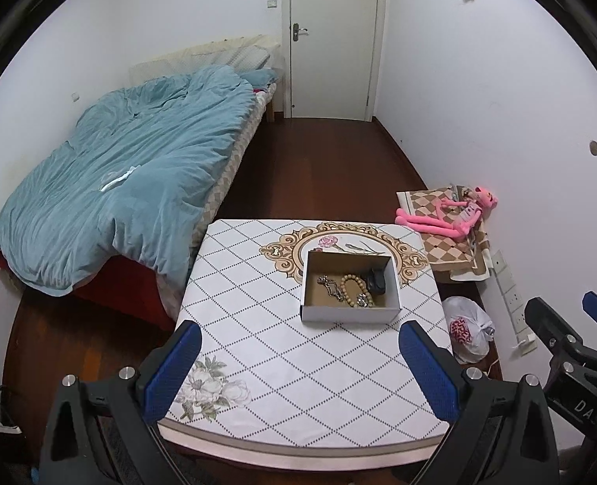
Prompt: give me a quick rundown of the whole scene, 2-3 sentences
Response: It's a bedroom with white walls, a dark wood floor and a closed door at the far end. A bed with a blue cover is on the left, and a table with a patterned covering is in front, holding an open box with beaded items in it. On the right, a pink soft toy lies on a checked fabric item near a white plastic bag, and dark gripper parts with blue pads show at the bottom.

Prompt: How far does the white plastic bag at (467,327) lie from the point of view of this shot? Round it.
Response: 66 cm

Prompt: Which would the camera see as farther away: the blue quilt at (120,181) or the closed door at (333,51)?
Response: the closed door

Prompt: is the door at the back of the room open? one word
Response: No

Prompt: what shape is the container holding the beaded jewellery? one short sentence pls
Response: It's rectangular.

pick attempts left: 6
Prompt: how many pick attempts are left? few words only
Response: 6 pick attempts

